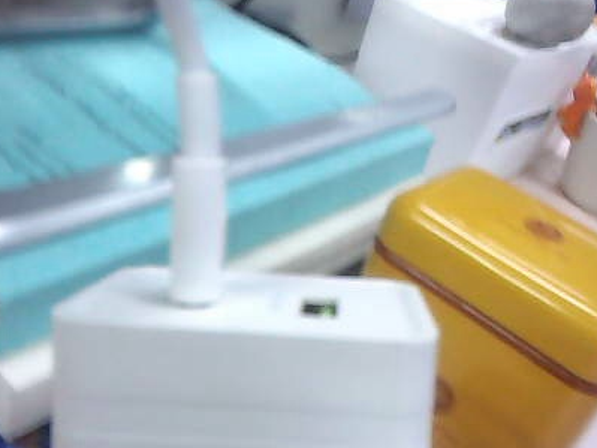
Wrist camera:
Which is at less depth: point (368, 286) or point (337, 375)?
point (337, 375)
Looking at this photo, what's the depth of point (521, 165), in centimeters? Roughly is fine. Write numbers in words.
fifty-nine centimetres
Check: point (400, 171) nearer than 71 centimetres to camera?
yes
What's the 3D distance point (400, 171) to point (124, 5), in centimeters? Roughly is fine. Write numbers in words.
sixteen centimetres
Would you say point (195, 108) lies more than 3 centimetres from where the camera is?
yes
Depth-wise, point (198, 140) or point (124, 5): which comes first?
point (198, 140)
How far from point (521, 165) is point (368, 286), in centimeters? Roughly is fine. Write numbers in words.
fifty-three centimetres
